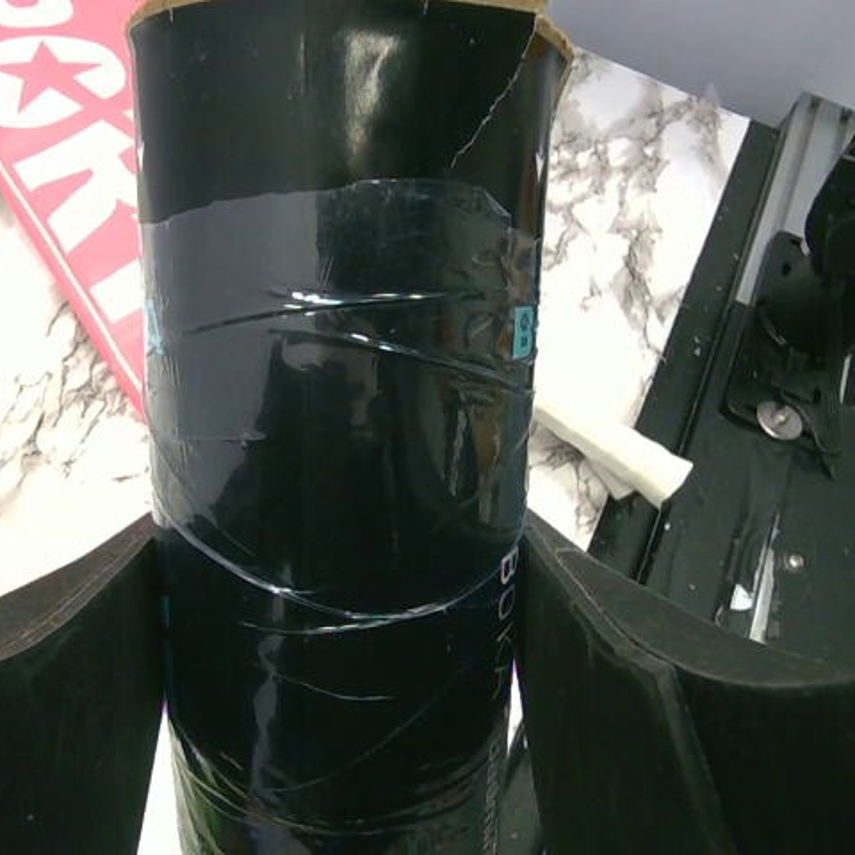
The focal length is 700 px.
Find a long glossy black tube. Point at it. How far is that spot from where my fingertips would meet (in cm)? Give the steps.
Where the fingertips would meet: at (347, 524), depth ≈ 14.9 cm
Long glossy black tube: at (342, 187), depth ≈ 8.8 cm
Forward = object depth − fingertip depth = 8.8 − 14.9 = -6.1 cm
Right of the fingertips ≈ 0.2 cm
Down from the fingertips ≈ -5.0 cm
Total distance = √(forward² + right² + down²) = √((-6.1)² + 0.2² + (-5.0)²) = 7.9 cm
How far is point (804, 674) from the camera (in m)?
0.067
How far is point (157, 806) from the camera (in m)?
0.302
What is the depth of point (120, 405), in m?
0.399
